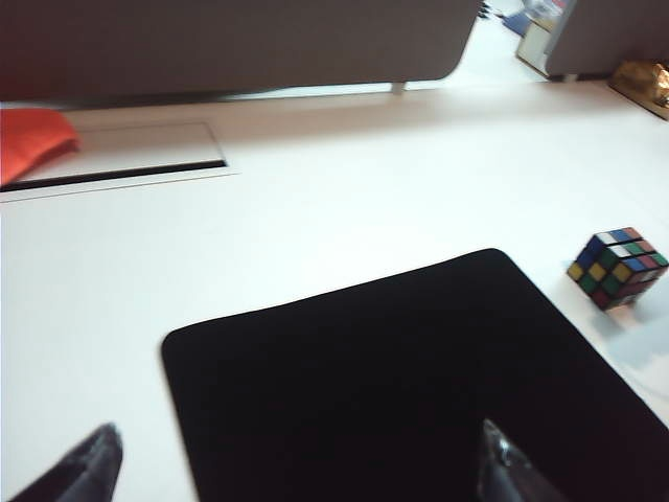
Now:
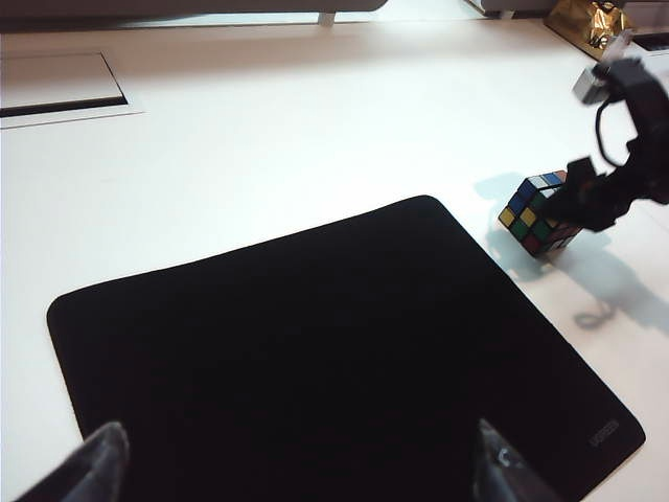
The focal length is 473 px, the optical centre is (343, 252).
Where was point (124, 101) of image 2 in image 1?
[225, 164]
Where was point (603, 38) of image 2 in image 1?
[667, 97]
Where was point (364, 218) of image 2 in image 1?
[437, 267]
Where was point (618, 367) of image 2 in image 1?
out of view
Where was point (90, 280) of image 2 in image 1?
[197, 319]
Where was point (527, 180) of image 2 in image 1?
[595, 236]
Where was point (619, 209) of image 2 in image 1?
out of view
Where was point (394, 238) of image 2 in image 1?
[464, 289]
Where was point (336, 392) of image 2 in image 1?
[411, 432]
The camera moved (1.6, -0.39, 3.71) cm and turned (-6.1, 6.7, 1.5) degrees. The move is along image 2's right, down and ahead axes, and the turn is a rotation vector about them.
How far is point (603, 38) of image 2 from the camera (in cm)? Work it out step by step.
Same point in image 1: (667, 97)
Lens distortion: small
Corrected for the turn = (667, 97) rotated by (6.1, -6.7, -1.5) degrees = (598, 45)
Parallax in y = 45 − 38 = 7 px, too small to triangulate
Estimated depth ≈ 87.0 cm
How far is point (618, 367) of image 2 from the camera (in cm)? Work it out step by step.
Same point in image 1: out of view, so can't triangulate
Estimated depth ≈ 42.0 cm
